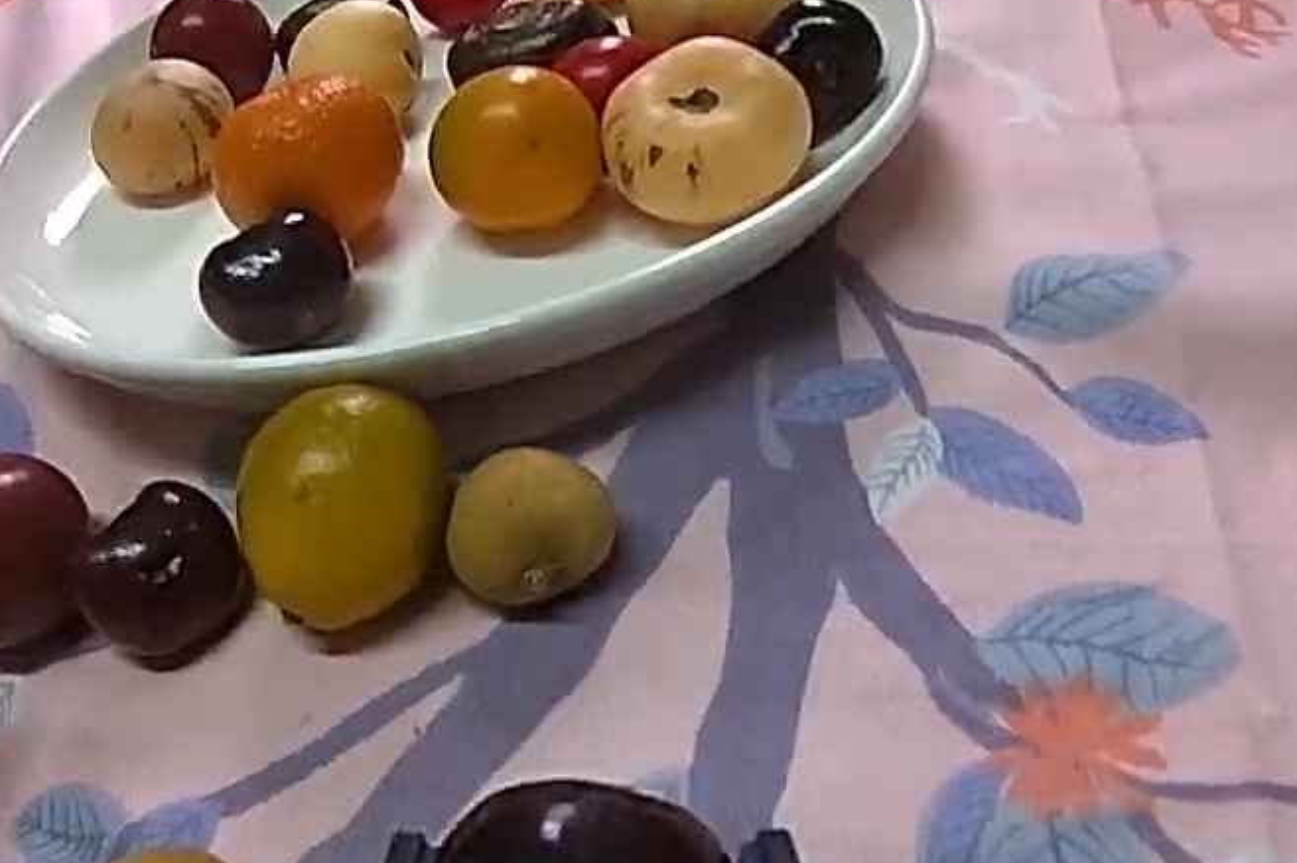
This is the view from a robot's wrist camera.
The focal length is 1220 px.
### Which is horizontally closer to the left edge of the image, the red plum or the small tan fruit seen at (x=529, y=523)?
the red plum

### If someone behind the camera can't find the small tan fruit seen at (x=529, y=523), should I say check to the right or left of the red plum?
right

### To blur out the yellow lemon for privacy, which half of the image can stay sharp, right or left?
right

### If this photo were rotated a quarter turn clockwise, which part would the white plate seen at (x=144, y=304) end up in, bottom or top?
top

